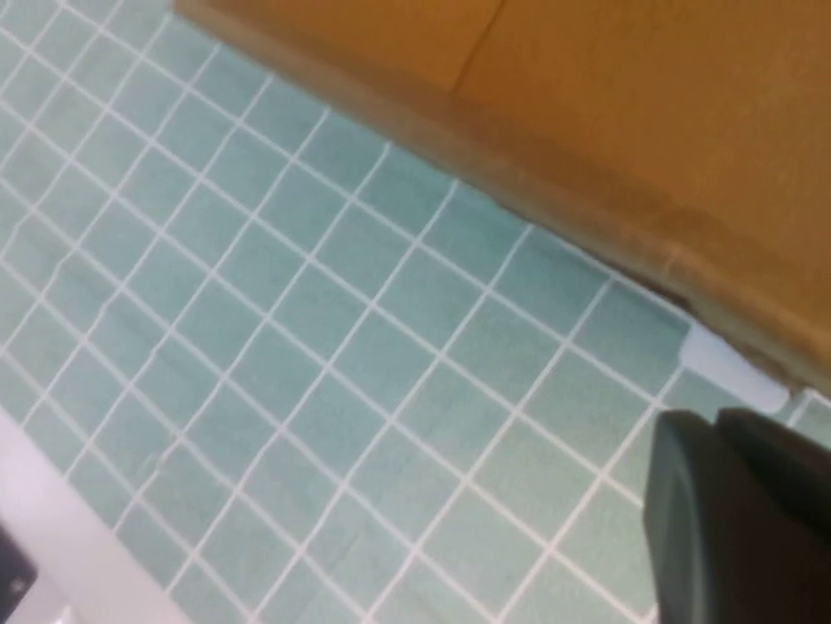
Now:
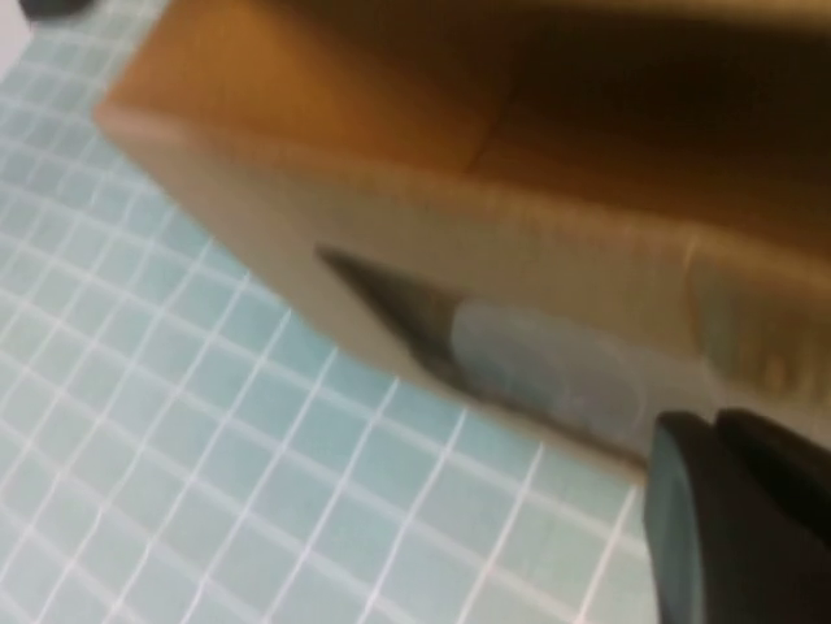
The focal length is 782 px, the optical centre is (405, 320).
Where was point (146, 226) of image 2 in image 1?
out of view
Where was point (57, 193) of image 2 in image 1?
out of view
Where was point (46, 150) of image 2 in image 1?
out of view
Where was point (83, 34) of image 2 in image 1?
out of view
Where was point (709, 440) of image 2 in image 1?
on the gripper
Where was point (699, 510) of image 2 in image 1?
on the gripper
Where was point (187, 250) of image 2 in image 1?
out of view
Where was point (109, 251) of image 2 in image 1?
out of view
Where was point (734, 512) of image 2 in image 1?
on the gripper
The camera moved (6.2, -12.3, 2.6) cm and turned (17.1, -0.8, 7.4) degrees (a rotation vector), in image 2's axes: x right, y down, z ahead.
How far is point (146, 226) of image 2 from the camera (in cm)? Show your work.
Match in image 1: out of view, so can't triangulate
Estimated depth: about 62.1 cm
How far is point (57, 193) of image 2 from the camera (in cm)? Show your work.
Match in image 1: out of view, so can't triangulate
Estimated depth: about 69.3 cm
